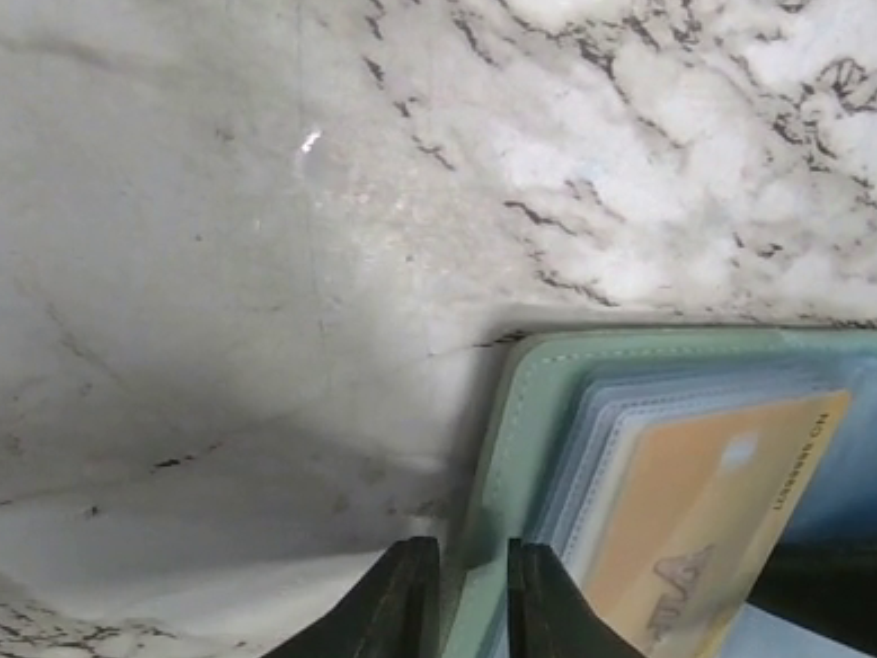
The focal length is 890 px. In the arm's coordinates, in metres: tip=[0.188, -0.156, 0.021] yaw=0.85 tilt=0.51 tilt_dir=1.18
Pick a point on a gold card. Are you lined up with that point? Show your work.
Gold card: pixel (709, 517)
Spot straight below the gripper: (461, 542)
Gap right in the image ~ 0.048 m
Gap up in the image ~ -0.010 m (as if seen from straight overhead; perspective puts the point's pixel above the landing spot)
Image right, in the arm's axes = (cos(yaw), sin(yaw)) = (cos(0.85), sin(0.85)) = (0.660, 0.751)
Image up, in the arm's axes = (-sin(yaw), cos(yaw)) = (-0.751, 0.660)
Move = gap right * image right + gap up * image up = 0.048 * (0.660, 0.751) + (-0.010) * (-0.751, 0.660) = (0.039, 0.029) m
Target = tip + move = (0.188, -0.156) + (0.039, 0.029) = (0.227, -0.127) m
Length of the move = sqrt(0.039**2 + 0.029**2) = 0.049 m
Lined up (within 0.02 m)? 0.049 >= 0.02, so no
